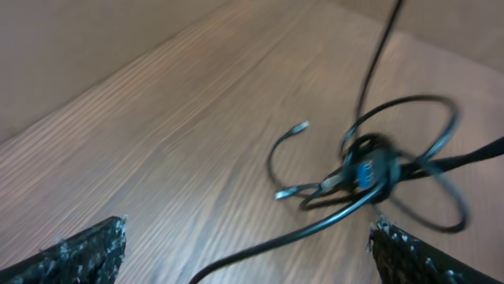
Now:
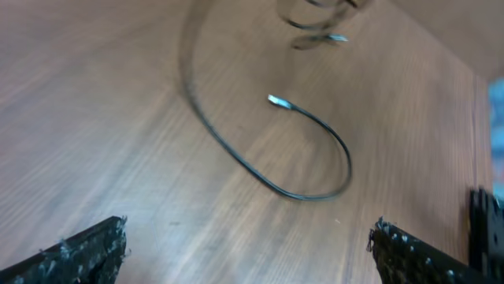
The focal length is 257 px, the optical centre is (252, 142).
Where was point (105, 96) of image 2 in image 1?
[180, 177]
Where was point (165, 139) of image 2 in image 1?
[232, 208]
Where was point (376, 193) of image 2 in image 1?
[450, 238]
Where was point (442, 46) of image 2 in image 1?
[491, 67]
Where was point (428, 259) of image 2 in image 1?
on the gripper
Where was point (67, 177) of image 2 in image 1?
[158, 253]
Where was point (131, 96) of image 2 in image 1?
[200, 174]
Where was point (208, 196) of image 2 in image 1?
[277, 258]
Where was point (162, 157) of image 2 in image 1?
[232, 225]
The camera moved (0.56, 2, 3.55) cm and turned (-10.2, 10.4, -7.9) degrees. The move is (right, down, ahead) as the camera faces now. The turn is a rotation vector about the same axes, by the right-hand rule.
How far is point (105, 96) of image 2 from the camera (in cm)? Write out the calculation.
Match in image 1: (180, 177)
Lens distortion: small
With the camera's turn undone = (180, 177) rotated by (10.2, -10.4, 7.9) degrees = (126, 118)
Disparity in y = 118 - 96 = 22 px
Pixels from centre = 118 - 142 = -24 px
Depth = (focal length · move down - pixels from centre · move ahead) / disparity = (257 · 2 - (-24) · 3.55) / 22 = (514 - (-85.2)) / 22 = 599.2 / 22 = 27.2 cm
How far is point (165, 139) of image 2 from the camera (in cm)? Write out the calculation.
Match in image 1: (232, 208)
Lens distortion: small
With the camera's turn undone = (232, 208) rotated by (10.2, -10.4, 7.9) degrees = (179, 156)
Disparity in y = 156 - 139 = 17 px
Pixels from centre = 156 - 142 = 14 px
Depth = (focal length · move down - pixels from centre · move ahead) / disparity = (257 · 2 - 14 · 3.55) / 17 = (514 - 49.7) / 17 = 464.3 / 17 = 27.3 cm
